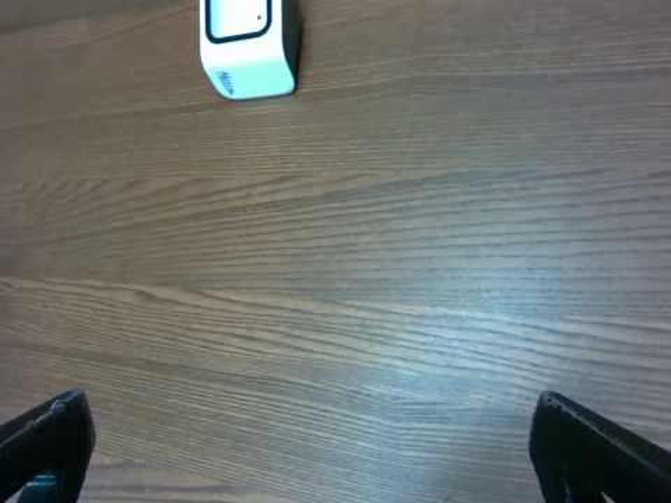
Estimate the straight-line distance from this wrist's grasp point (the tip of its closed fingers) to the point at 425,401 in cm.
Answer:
28.2

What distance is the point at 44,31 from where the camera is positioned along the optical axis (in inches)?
24.99

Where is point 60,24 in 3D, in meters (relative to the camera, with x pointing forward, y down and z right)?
(0.629, -0.330, -0.399)

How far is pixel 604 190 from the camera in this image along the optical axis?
365mm

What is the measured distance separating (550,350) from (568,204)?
11.6 cm

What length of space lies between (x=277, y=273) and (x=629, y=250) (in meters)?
0.282

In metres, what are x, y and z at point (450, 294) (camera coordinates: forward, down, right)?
(0.373, 0.034, 0.093)

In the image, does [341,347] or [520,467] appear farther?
[341,347]

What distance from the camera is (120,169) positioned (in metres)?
0.513

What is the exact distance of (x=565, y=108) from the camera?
1.286 feet

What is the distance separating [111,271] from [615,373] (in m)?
0.466

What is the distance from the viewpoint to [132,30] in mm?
579

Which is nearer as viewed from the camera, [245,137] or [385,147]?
[385,147]

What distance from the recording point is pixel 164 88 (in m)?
0.531

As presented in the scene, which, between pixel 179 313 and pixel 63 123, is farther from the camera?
pixel 63 123

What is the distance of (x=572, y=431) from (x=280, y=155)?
1.336ft

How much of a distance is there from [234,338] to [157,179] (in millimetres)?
208

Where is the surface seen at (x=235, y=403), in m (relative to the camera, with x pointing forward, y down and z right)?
(0.395, 0.133, -0.088)

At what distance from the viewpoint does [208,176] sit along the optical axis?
1.554ft

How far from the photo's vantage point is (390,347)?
1.224ft

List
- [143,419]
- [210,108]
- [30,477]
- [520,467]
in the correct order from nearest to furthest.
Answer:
[30,477] → [520,467] → [143,419] → [210,108]

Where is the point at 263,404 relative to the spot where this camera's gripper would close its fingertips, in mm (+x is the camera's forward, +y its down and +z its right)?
(293, 97, -57)

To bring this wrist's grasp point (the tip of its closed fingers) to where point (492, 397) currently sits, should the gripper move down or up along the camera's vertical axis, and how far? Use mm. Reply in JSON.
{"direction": "down", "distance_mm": 74}

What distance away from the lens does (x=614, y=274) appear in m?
0.346

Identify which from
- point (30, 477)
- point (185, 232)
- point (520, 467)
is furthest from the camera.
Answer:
point (185, 232)

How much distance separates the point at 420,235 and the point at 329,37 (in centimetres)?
24.7

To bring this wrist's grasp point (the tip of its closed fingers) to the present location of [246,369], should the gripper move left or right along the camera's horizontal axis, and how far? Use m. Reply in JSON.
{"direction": "left", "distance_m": 0.074}
